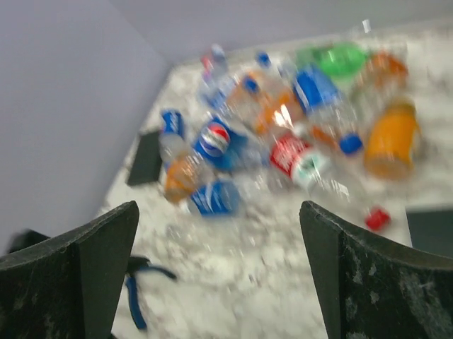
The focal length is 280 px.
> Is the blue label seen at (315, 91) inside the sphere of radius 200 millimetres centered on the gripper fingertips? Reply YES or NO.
NO
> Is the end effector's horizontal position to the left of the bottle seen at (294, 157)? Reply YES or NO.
YES
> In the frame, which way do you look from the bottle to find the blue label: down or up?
Up
